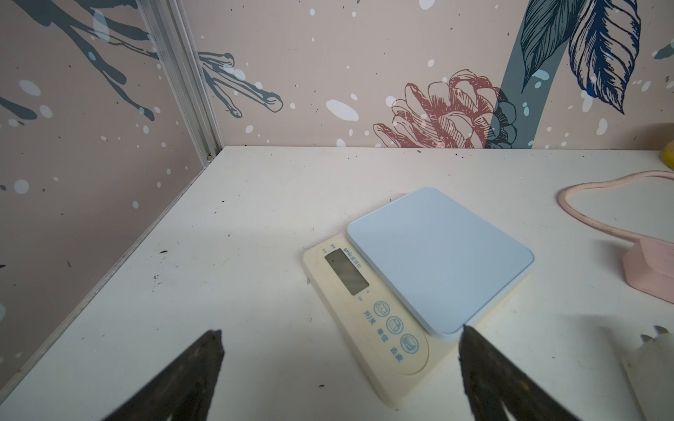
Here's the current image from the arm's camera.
So is the surface at (394,286) further from the camera than 9 cm, would you say?
Yes.

Check whether the distance from the camera to the surface at (348,116) exceeds 30 cm.
Yes.

Is the distance from the camera to the surface at (220,248) greater than the distance to the surface at (443,307)?
Yes.

Depth to the surface at (223,247), please. Reply in plain English.
The surface at (223,247) appears at a camera distance of 26.8 cm.

Camera-to-surface at (303,269) range? Reply in plain English.
Relative to the camera, the surface at (303,269) sits at a depth of 24.3 cm.

Camera-to-surface at (226,288) range? Reply in plain English.
Relative to the camera, the surface at (226,288) sits at a depth of 23.0 cm.

